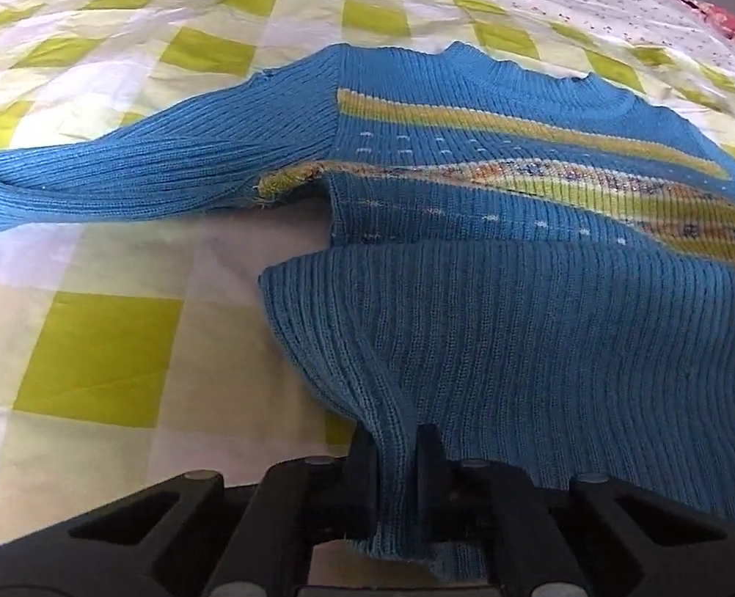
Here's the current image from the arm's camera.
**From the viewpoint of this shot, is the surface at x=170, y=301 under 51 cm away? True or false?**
True.

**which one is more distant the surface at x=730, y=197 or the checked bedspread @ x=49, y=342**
The surface at x=730, y=197.

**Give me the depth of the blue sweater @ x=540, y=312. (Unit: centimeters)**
20 cm.

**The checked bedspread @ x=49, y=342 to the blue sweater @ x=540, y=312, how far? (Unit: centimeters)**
19 cm.

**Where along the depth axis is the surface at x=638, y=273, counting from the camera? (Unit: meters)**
0.21 m.

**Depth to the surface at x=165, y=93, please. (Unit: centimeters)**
28 cm.

